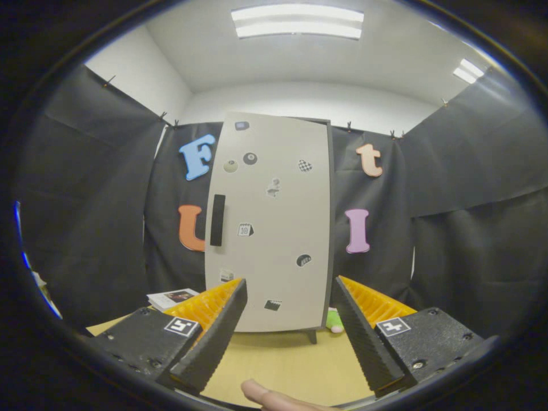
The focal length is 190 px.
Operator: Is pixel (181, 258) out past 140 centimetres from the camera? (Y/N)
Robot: N
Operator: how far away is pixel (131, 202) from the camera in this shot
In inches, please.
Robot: 38.2 inches
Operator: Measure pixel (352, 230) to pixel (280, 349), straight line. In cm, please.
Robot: 86.1 centimetres
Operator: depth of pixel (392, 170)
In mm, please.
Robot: 1127 millimetres
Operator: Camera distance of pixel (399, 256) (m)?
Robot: 0.989 metres
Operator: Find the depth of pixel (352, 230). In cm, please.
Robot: 106.3 centimetres
